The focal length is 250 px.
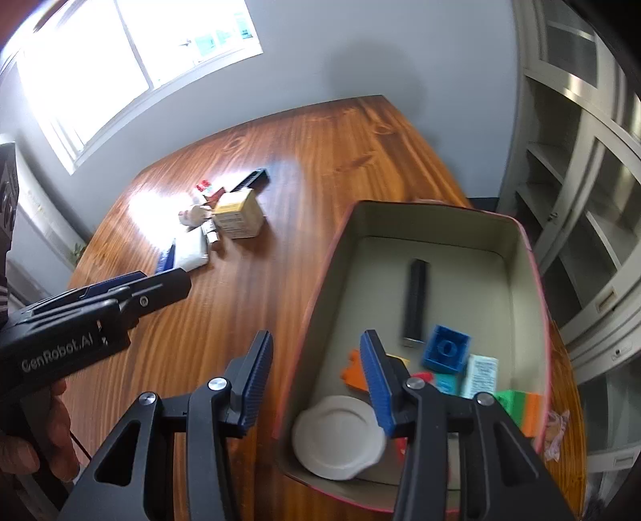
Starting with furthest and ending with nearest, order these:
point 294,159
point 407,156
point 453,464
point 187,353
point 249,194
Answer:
point 294,159 → point 407,156 → point 249,194 → point 187,353 → point 453,464

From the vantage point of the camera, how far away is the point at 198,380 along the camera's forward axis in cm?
22.3

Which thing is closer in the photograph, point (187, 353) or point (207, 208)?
point (187, 353)

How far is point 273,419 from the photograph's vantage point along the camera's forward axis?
18.8 centimetres

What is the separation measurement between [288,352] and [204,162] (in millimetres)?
563

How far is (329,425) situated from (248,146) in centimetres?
60.1

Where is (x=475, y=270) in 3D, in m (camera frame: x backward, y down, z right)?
(-0.219, -0.004, 0.166)

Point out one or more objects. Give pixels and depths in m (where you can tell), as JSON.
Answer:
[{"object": "pink-rimmed tin box", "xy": [533, 257]}, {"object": "white lid", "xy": [336, 437], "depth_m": 0.150}, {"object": "window", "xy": [132, 64]}, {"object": "black tube", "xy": [414, 301], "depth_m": 0.202}, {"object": "blue brick", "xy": [446, 349], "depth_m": 0.170}]

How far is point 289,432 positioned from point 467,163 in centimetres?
114.0

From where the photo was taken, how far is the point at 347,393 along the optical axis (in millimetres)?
187

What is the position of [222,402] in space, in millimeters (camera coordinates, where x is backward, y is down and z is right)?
(-70, 43, -31)

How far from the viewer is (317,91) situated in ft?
2.165

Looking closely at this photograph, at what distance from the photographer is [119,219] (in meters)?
0.543

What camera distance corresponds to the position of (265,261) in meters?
0.295

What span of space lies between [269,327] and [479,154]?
3.576ft

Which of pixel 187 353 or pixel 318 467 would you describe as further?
pixel 187 353

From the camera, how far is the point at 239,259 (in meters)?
0.309

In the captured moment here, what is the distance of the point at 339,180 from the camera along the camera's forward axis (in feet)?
1.166
